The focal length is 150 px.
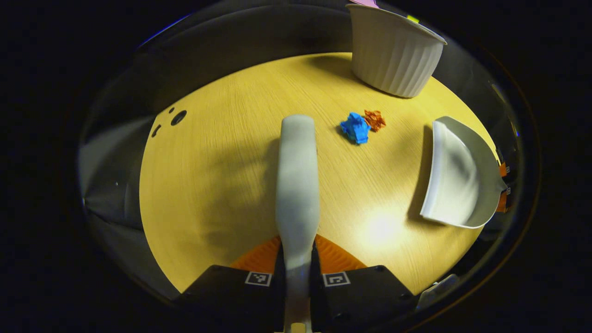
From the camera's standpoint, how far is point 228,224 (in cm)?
14.7

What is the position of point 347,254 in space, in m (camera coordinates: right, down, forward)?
(0.039, 0.074, 0.090)

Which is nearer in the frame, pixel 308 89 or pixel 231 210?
pixel 231 210

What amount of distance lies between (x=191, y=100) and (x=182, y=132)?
0.104 meters

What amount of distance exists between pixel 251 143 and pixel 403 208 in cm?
21.3

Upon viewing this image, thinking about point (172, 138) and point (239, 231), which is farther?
point (172, 138)

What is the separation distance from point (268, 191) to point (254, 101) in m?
0.170

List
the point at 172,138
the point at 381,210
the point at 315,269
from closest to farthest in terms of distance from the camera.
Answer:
1. the point at 315,269
2. the point at 381,210
3. the point at 172,138

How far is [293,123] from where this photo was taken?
129 mm

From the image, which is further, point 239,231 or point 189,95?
point 189,95

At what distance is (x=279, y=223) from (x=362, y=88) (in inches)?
10.75

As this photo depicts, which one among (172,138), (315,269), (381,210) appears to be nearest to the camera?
(315,269)

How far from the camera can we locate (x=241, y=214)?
15.0cm

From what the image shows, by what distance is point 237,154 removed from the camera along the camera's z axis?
17.8 cm

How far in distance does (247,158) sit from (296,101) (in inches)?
4.90

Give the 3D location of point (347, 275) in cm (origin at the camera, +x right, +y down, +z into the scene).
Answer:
(3.0, 7.0, 6.0)

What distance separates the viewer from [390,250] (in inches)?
4.74

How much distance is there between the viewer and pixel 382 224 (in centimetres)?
13.3

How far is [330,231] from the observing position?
5.38 inches

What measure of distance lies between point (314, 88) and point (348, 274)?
27.2 cm

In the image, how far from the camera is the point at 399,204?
0.456 feet

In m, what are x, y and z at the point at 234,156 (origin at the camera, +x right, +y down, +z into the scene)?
(-0.078, -0.018, 0.177)

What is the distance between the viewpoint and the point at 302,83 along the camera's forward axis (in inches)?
8.76
